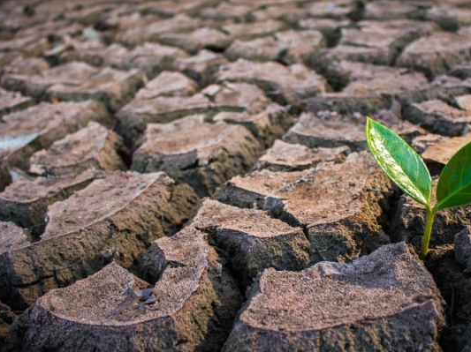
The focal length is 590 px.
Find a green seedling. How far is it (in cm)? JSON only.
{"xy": [459, 171], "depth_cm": 27.2}
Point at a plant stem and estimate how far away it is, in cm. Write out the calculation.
Pixel: (427, 234)
Endpoints: (421, 260), (431, 209)
Size in the image = √((431 − 421)² + (260 − 209)²) = 52 px
Real size ≈ 2.5 cm
Depth = focal length × real size / size in the image = 590 × 2.5 / 52 = 28.4 cm
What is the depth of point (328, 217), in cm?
31.6
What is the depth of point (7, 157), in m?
0.427
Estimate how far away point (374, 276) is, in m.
0.278
